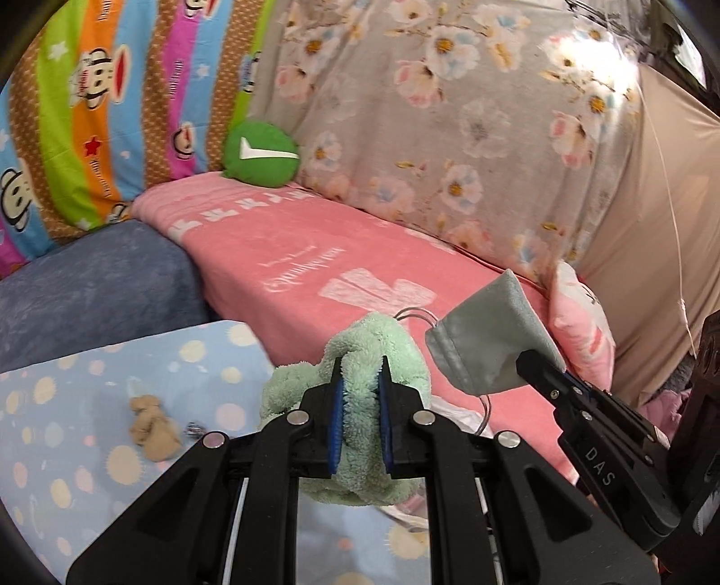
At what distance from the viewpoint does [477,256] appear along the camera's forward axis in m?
0.983

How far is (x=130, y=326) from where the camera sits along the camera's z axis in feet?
1.669

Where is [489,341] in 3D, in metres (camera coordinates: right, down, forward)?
(0.087, 0.033, 0.170)

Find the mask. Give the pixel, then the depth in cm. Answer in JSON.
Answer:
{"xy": [486, 347], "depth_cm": 17.3}

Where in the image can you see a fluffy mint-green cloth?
(356,351)

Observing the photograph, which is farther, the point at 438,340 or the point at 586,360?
the point at 586,360

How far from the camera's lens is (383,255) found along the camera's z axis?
80.3 centimetres

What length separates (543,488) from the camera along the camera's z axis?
44mm

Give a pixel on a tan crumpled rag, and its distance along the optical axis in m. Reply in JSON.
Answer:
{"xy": [153, 428], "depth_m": 0.249}

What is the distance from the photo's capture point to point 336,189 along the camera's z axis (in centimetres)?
112.8

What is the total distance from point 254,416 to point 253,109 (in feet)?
4.004

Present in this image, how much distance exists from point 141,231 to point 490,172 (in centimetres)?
116.8

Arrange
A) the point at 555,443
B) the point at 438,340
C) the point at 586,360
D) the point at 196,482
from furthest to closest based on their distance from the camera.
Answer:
the point at 586,360, the point at 555,443, the point at 438,340, the point at 196,482

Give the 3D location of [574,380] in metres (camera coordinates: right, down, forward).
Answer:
(0.125, 0.052, 0.120)

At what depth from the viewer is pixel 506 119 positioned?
2.267ft

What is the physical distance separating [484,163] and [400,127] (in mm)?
322

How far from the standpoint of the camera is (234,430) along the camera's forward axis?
1.072 feet

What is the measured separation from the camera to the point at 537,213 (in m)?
0.795

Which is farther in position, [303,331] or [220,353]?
[303,331]

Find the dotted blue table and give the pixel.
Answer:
(90, 396)

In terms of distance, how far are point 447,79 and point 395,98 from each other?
20.6 cm

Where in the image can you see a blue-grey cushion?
[90, 279]
